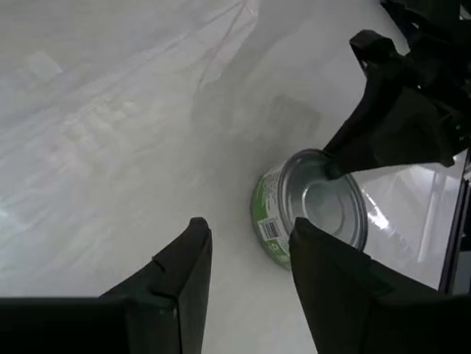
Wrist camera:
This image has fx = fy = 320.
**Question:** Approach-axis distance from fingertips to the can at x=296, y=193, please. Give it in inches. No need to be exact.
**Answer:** 4 in

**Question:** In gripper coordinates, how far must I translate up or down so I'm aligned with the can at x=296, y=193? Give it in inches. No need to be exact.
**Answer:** down 1 in

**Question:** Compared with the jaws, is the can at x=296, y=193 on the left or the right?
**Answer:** right

